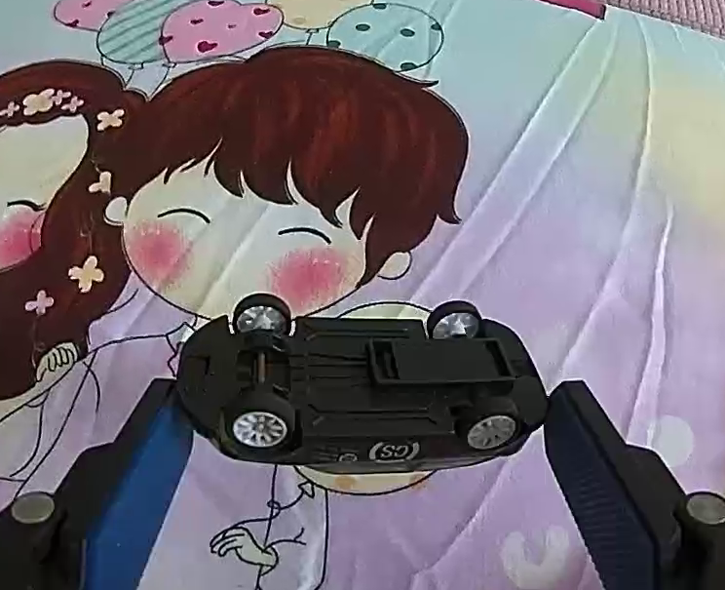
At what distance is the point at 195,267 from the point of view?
0.209 metres

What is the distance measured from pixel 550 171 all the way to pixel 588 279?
51 mm

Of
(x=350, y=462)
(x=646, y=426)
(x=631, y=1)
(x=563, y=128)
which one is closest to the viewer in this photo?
(x=350, y=462)

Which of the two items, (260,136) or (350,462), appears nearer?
(350,462)

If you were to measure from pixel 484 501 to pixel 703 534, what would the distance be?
0.352 feet

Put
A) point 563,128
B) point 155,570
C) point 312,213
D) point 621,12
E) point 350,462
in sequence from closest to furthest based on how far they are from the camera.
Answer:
point 350,462 → point 155,570 → point 312,213 → point 563,128 → point 621,12

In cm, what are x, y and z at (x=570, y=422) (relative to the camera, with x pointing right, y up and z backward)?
(3.9, -2.4, -10.6)

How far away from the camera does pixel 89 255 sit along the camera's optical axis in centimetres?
20.9

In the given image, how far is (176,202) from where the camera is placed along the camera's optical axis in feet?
0.723

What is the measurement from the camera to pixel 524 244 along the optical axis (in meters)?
0.215

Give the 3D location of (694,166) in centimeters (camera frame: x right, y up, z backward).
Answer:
(15.1, 5.5, -23.7)

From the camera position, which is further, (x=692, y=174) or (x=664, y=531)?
(x=692, y=174)

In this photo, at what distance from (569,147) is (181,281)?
6.57 inches

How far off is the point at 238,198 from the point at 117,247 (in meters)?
0.050

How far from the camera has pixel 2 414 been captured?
0.176 meters

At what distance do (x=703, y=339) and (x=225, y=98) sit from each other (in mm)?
220

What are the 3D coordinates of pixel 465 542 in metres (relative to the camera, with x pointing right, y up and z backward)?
(0.030, -0.074, -0.166)

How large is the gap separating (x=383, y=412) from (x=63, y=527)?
60 mm

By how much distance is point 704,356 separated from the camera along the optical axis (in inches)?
7.62

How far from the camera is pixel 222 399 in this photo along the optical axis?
10.9 cm

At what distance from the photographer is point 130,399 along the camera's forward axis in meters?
0.185

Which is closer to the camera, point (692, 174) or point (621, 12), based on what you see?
point (692, 174)

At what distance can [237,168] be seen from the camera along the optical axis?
0.230 metres
